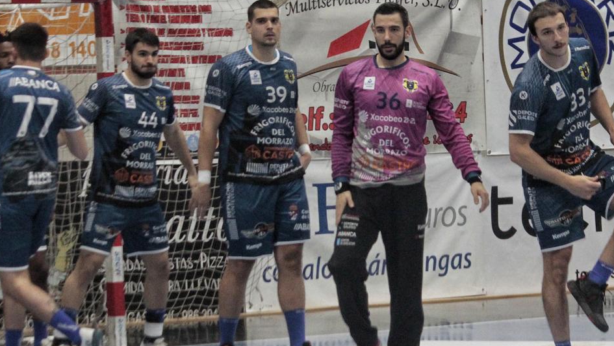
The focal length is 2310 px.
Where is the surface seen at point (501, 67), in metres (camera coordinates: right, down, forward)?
(1.67, -0.91, 19.91)

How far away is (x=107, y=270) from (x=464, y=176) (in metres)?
4.21

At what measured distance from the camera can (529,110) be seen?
38.5ft

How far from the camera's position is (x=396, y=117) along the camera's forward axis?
39.7ft

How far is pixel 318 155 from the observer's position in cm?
1891

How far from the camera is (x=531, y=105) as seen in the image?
11.7 metres

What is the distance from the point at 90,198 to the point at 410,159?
8.25 feet

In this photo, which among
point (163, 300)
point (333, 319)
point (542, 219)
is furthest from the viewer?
point (333, 319)

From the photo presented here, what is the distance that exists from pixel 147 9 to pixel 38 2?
9.80ft

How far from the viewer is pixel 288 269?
13318 mm

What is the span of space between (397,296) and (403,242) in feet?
0.96

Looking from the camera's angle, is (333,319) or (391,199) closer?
(391,199)

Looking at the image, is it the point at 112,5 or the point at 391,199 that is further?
the point at 112,5

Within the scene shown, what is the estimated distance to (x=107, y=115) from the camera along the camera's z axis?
13.7 metres

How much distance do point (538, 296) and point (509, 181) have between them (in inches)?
40.8

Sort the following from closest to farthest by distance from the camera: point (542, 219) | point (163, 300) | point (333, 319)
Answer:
point (542, 219) < point (163, 300) < point (333, 319)

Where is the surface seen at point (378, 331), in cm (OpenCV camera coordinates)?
(51, 113, 1655)

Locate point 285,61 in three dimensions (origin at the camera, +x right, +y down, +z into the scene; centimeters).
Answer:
(-12, -65, 1345)

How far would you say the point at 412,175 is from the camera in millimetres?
12216

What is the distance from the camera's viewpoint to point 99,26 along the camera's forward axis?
50.3 feet

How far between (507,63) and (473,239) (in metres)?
1.56

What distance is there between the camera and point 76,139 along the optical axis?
12.8 metres

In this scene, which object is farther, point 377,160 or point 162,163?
point 162,163
